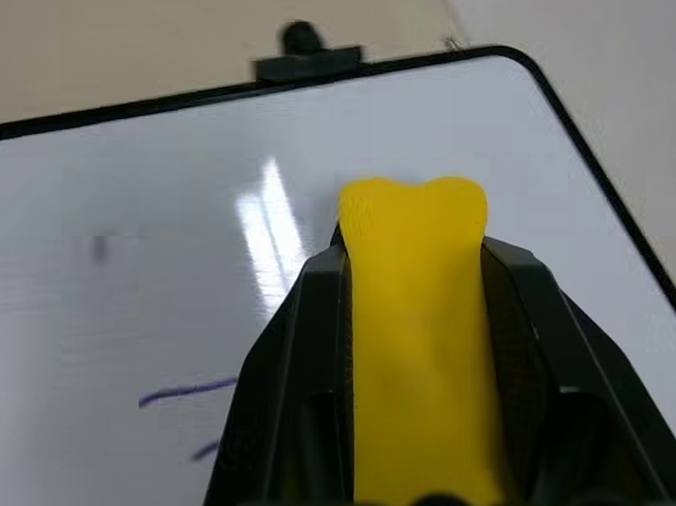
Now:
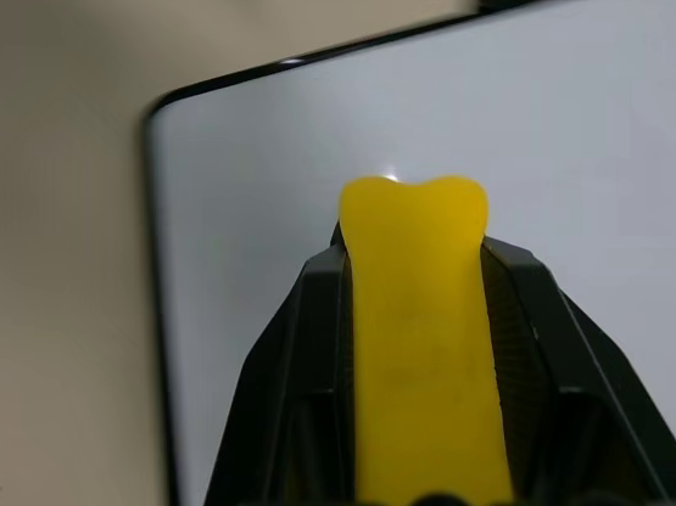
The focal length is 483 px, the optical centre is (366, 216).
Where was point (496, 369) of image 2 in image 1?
on the gripper
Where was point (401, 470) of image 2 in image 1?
moved
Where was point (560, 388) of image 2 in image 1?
on the gripper
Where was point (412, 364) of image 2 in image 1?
moved
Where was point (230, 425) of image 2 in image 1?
on the gripper
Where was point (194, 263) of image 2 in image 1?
out of view
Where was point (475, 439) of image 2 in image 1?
moved
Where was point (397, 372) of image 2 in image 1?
moved
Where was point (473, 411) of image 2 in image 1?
moved
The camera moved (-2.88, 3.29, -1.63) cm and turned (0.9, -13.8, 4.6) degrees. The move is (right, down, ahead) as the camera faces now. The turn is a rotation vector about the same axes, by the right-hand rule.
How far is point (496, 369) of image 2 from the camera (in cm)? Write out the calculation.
Same point in image 1: it moves with the camera, so can't triangulate
Depth by eye ≈ 8.1 cm
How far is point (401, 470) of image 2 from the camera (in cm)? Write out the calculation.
Same point in image 1: it moved, so can't triangulate
Depth by eye ≈ 7.4 cm
